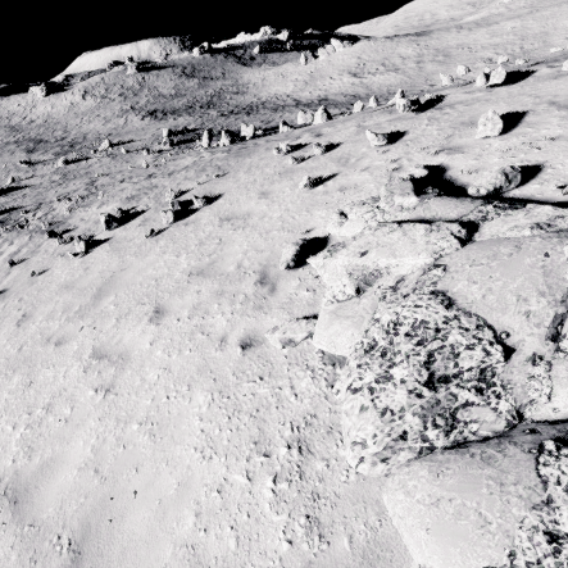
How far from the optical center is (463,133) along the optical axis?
7861mm

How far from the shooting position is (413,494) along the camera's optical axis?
9.36 ft

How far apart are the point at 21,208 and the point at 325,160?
849 inches

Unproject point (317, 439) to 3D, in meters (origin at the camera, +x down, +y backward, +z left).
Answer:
(1.44, -3.78, -0.31)

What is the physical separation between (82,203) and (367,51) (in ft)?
231

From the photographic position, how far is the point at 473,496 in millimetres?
2643

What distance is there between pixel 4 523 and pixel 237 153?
1455cm

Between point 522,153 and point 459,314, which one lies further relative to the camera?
point 522,153

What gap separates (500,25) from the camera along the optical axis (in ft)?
213

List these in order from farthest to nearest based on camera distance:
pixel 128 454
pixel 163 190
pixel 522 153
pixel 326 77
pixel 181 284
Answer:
pixel 326 77, pixel 163 190, pixel 181 284, pixel 522 153, pixel 128 454

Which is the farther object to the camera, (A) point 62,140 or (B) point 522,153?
(A) point 62,140

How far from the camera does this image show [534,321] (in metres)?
3.45

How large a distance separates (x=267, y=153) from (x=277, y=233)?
6986 mm

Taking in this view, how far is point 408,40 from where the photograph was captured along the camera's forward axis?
73.4 metres

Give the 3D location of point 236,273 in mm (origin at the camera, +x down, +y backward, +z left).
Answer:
(-173, -6960, 799)

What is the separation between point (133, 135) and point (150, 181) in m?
42.1

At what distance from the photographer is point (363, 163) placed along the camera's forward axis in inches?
344

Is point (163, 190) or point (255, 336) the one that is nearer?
point (255, 336)

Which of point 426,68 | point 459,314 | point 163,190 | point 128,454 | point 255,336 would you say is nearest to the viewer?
point 459,314

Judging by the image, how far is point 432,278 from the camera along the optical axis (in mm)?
4205

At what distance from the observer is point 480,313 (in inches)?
143

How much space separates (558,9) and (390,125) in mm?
72407

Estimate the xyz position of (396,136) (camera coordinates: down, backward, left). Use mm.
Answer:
(-3326, -9262, -2550)
